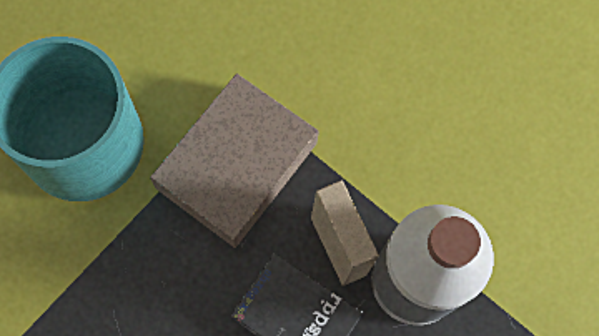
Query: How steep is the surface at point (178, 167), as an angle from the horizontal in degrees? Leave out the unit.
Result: 0
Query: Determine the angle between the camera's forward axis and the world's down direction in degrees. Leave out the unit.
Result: 17
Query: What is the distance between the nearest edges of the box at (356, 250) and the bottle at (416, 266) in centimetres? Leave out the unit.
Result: 0.4
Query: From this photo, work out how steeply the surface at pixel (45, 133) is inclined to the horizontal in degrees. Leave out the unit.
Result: 0
